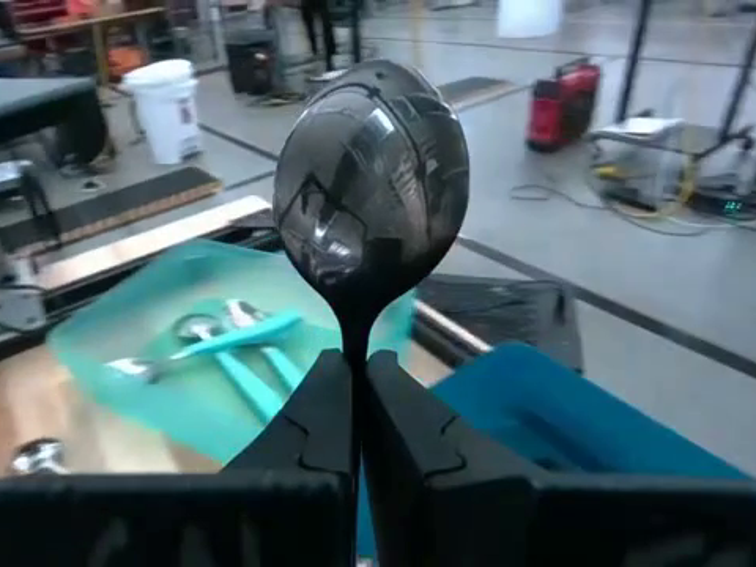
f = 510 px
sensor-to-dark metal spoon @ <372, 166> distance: 9.5 cm
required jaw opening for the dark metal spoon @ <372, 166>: 3.8 cm
